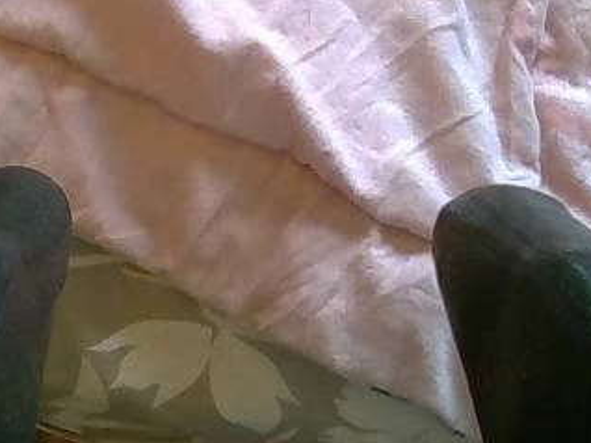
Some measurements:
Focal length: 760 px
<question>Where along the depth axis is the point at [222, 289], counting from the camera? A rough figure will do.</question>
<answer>Looks like 10 inches.</answer>
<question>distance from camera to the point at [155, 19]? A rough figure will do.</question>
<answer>The depth is 9 inches.</answer>
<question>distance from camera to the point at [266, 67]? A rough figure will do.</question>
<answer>Around 9 inches.</answer>
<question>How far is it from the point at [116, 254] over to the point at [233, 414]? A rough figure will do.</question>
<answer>Somewhere around 3 inches.</answer>
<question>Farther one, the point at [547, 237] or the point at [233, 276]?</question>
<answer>The point at [233, 276].</answer>
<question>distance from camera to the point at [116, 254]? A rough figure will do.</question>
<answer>That's 10 inches.</answer>
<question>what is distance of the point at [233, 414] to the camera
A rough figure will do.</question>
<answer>Around 12 inches.</answer>
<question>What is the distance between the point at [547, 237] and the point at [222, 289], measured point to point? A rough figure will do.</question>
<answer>I'd say 7 inches.</answer>
